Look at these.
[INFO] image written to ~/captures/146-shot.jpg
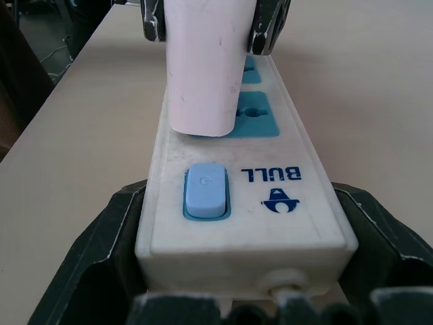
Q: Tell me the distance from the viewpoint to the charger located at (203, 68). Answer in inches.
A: 3.2
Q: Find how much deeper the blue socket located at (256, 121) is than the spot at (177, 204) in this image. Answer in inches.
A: 1.1
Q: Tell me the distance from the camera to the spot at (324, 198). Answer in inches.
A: 2.9
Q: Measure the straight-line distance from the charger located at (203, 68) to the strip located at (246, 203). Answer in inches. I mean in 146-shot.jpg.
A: 1.7
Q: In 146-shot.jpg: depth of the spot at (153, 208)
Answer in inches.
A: 2.9
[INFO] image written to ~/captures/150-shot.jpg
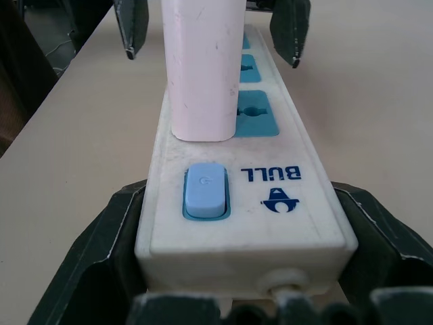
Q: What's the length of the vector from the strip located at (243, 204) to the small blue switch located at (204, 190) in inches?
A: 0.5
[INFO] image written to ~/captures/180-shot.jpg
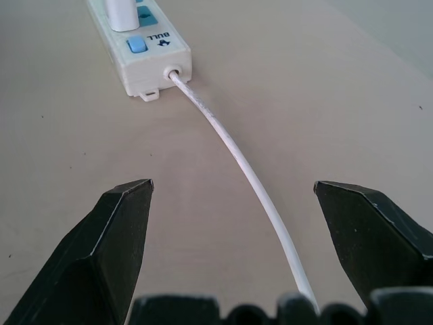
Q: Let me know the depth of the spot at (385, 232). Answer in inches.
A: 2.6
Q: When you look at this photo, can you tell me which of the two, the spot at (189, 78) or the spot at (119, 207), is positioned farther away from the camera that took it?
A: spot at (189, 78)
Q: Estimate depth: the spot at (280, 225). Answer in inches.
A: 4.6
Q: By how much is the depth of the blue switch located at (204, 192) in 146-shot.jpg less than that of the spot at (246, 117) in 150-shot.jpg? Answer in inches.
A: 1.2
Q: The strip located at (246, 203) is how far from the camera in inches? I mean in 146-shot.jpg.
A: 2.9
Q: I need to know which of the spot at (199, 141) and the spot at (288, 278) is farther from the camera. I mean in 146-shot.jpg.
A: spot at (199, 141)
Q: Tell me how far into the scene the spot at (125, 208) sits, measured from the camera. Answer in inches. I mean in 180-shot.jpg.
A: 2.9
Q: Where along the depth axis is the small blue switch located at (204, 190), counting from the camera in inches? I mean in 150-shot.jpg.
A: 2.9
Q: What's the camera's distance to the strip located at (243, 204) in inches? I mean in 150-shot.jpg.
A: 2.9
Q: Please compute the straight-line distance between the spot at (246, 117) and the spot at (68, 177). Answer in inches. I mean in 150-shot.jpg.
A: 3.8
